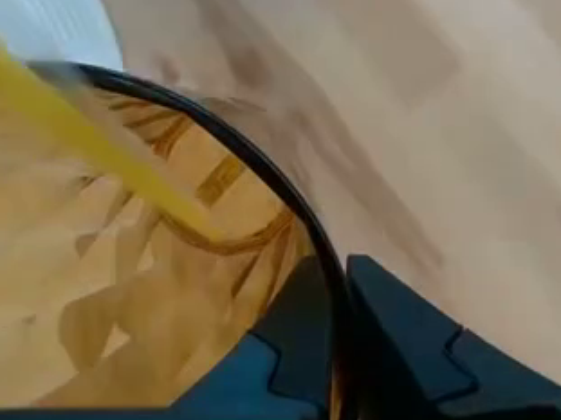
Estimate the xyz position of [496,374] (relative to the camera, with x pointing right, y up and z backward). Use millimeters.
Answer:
(24, -18, -65)

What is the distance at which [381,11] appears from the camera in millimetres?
324

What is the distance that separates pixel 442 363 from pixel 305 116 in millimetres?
271

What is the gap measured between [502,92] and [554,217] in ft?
0.242

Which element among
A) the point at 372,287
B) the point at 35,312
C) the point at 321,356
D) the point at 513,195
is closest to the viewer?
the point at 321,356

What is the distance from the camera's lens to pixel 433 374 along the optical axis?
0.066 meters

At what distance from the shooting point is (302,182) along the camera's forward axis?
1.087ft

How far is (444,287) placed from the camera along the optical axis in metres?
0.324

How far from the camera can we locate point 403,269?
12.85 inches

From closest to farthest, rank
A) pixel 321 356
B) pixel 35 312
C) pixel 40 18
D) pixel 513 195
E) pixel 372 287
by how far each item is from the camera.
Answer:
pixel 321 356 → pixel 372 287 → pixel 35 312 → pixel 513 195 → pixel 40 18

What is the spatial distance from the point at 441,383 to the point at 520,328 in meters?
0.284

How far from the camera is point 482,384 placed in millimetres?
63

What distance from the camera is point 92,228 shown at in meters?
0.140

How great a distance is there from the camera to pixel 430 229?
0.324 metres

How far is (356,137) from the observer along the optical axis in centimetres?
32.7

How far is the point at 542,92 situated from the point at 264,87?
0.153 m

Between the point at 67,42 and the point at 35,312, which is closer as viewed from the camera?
the point at 35,312

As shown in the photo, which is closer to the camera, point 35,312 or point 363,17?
point 35,312

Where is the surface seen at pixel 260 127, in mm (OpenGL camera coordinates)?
(-11, 47, -333)

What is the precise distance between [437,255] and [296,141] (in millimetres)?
100

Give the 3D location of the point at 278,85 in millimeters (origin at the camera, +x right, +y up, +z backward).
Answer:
(-1, 71, -331)

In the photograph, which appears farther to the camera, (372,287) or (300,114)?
(300,114)

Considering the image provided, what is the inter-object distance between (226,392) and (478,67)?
0.298 meters
